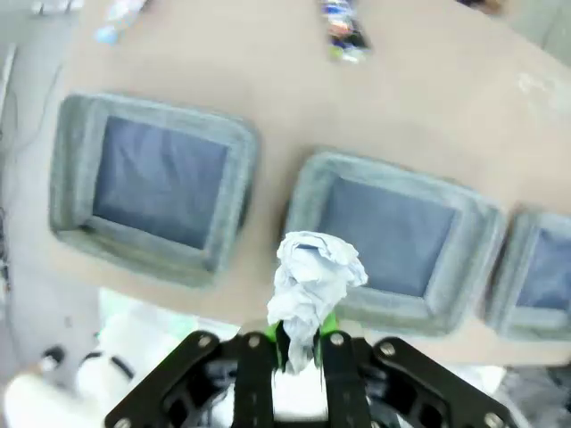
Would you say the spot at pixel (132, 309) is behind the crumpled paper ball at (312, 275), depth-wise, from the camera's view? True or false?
true

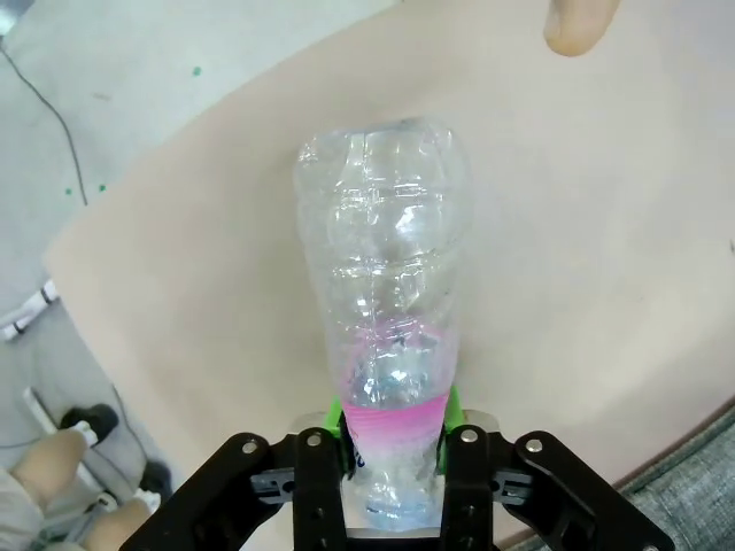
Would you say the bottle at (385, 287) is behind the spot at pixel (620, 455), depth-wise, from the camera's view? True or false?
false

